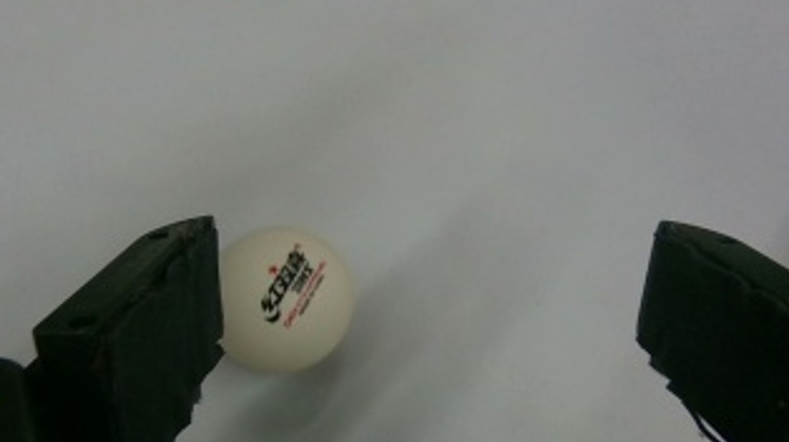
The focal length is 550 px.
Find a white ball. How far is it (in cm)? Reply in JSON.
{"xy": [282, 272], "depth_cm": 13.4}
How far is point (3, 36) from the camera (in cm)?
18.9
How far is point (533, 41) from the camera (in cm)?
23.4
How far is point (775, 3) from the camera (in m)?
0.274
